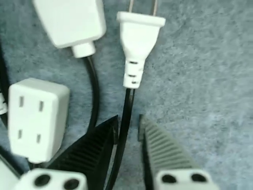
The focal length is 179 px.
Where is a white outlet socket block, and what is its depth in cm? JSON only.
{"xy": [36, 116], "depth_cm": 10.4}
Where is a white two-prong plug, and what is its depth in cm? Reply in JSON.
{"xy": [139, 37], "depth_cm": 9.1}
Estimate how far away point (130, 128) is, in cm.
11.8
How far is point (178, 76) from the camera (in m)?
0.10
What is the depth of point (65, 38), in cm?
9.1
